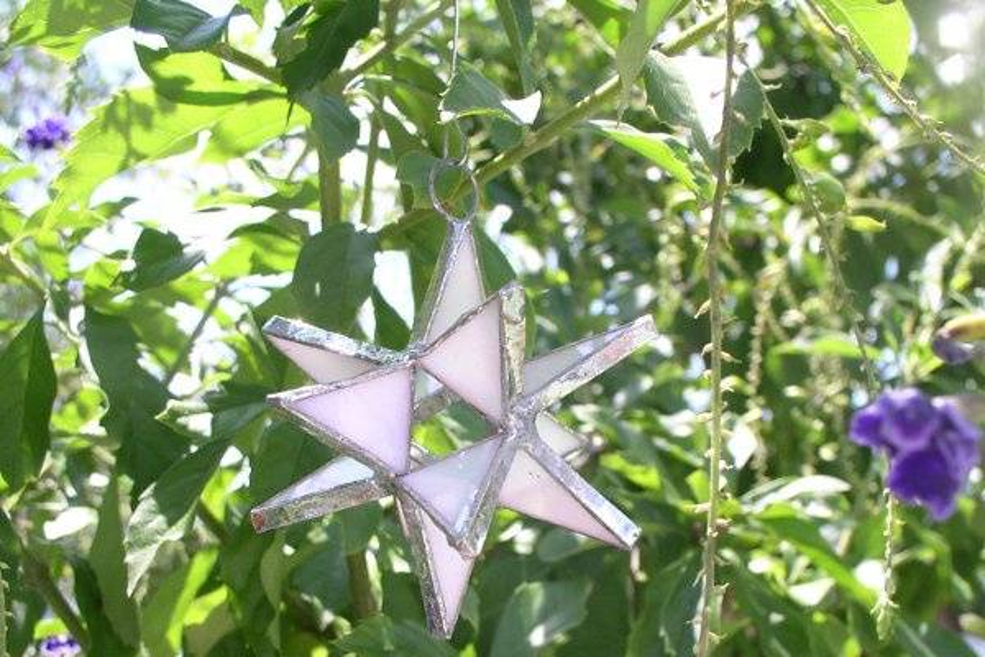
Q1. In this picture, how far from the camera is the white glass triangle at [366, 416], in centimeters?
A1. It's 76 cm away.

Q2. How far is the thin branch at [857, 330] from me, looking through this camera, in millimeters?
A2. Roughly 806 mm.

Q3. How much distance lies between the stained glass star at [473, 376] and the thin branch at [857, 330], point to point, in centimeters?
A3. About 13 cm, straight-line.

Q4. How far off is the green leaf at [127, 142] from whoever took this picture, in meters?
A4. Its depth is about 0.91 m.

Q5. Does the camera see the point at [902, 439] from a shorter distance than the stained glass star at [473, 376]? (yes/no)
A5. yes

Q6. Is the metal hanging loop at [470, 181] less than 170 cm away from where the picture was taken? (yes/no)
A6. yes

